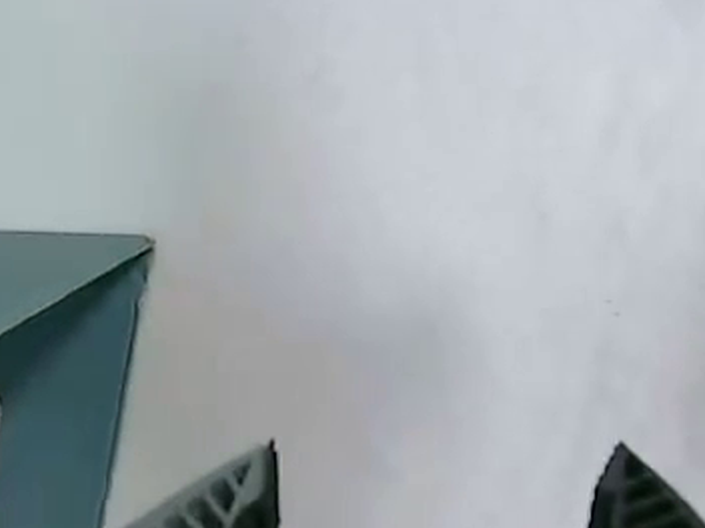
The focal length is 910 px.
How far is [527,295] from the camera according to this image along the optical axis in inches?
7.50

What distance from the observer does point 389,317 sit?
0.20 m

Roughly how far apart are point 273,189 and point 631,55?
83 millimetres

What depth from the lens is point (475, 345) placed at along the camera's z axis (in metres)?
0.19

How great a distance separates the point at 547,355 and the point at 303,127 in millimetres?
77

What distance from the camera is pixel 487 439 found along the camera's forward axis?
0.19 metres

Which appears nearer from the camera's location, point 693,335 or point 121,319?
point 693,335

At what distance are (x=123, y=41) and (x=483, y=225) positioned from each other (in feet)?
0.35

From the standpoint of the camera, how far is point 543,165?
0.20m

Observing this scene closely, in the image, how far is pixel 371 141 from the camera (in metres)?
0.21

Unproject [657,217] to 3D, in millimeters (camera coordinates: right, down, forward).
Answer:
(61, -9, 186)

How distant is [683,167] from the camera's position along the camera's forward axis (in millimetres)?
187

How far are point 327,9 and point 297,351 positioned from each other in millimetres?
81

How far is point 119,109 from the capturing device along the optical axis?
0.754 feet

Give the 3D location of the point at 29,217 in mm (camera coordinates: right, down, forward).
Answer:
(-83, -12, 232)

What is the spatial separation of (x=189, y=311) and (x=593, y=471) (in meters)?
0.10

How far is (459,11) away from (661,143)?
54 mm

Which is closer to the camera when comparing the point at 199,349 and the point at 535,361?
the point at 535,361

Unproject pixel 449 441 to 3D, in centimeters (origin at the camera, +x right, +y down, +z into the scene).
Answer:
(2.0, 3.7, 18.9)

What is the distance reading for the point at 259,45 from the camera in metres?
0.22

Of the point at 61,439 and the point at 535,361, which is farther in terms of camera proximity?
the point at 61,439
